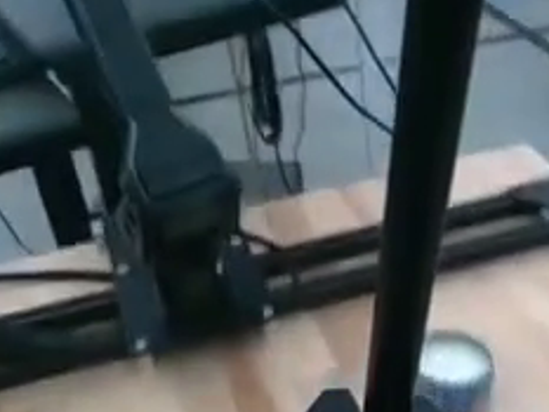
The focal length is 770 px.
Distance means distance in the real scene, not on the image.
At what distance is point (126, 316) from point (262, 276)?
124mm

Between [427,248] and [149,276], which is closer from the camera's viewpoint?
[427,248]

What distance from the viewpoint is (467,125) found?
2.81 meters

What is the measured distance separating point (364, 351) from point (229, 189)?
17.0 centimetres

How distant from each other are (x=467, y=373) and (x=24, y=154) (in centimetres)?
56.8

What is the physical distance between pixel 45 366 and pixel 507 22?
3.36 m

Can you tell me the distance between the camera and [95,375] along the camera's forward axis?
619 mm

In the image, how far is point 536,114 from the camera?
9.359 ft

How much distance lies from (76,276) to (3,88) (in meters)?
0.34

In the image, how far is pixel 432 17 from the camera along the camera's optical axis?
6.9cm

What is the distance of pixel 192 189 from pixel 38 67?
469 mm

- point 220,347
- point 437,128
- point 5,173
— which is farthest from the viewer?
point 5,173

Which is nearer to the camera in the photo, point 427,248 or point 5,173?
point 427,248

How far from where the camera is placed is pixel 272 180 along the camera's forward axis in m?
1.74

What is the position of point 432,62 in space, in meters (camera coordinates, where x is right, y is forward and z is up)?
(0.014, 0.071, 0.013)

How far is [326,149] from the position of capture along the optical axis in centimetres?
270.7

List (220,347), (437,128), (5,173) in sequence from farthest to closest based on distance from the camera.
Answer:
1. (5,173)
2. (220,347)
3. (437,128)

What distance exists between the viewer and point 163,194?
0.57 meters

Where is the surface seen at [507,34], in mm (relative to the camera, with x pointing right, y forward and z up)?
(1054, 3505, 766)

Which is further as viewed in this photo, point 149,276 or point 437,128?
point 149,276

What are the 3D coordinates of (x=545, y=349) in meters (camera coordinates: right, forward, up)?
(0.217, 0.593, -0.115)

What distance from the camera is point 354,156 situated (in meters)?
2.65

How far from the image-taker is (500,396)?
55.5cm
